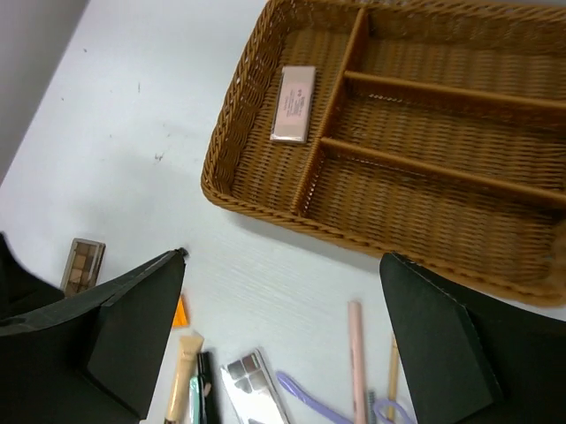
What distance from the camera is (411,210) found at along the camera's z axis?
397mm

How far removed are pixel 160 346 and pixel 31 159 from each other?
0.61 m

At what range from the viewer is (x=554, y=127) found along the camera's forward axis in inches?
14.16

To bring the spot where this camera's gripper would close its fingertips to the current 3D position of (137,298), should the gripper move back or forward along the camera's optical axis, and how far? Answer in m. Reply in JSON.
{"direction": "back", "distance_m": 0.043}

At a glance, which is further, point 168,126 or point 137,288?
point 168,126

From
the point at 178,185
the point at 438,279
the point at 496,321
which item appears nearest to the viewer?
the point at 496,321

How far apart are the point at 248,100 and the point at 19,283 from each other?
0.34 meters

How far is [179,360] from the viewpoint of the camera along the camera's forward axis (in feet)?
1.41

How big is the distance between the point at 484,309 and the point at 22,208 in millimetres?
679

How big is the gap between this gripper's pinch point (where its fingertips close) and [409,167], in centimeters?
27.3

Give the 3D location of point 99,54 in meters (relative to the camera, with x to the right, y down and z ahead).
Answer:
(-0.312, -0.271, 0.597)

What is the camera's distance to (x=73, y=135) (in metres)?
0.57

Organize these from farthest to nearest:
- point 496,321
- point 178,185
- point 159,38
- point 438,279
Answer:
point 159,38 > point 178,185 > point 438,279 > point 496,321

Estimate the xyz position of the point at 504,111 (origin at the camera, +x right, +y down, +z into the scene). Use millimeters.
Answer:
(236, -104, 363)

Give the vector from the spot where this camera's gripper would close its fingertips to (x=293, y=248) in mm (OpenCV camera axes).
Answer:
(16, 26, 282)

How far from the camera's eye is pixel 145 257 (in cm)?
48.5

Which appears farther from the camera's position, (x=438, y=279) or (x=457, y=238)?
(x=457, y=238)

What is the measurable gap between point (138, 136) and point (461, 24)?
45.7 cm

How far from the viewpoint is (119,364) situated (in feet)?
0.31

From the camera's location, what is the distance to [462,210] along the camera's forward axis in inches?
15.02

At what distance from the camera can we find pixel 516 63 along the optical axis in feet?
1.29

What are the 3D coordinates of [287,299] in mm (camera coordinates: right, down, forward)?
(10, 108, 420)

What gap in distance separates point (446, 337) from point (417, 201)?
331 mm

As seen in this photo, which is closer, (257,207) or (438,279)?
(438,279)

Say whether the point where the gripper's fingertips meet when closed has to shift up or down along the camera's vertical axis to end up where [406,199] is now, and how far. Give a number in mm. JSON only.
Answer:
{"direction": "up", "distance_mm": 34}

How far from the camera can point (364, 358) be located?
383mm

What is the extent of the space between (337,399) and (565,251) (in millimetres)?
271
